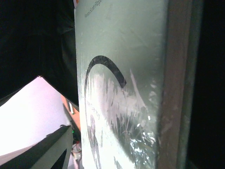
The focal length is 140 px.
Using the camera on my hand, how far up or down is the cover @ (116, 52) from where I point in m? up by 0.054 m
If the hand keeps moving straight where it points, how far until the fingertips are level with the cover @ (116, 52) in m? 0.006 m
